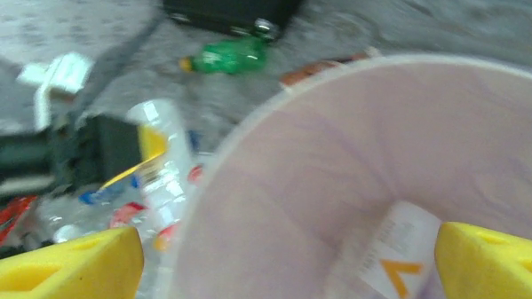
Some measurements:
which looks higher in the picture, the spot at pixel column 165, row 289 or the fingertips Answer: The fingertips.
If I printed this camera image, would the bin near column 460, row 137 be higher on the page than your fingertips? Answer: Yes.
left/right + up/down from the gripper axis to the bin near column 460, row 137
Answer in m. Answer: 0.127 m right; 0.053 m down.
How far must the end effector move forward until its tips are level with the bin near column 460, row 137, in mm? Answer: About 149 mm.
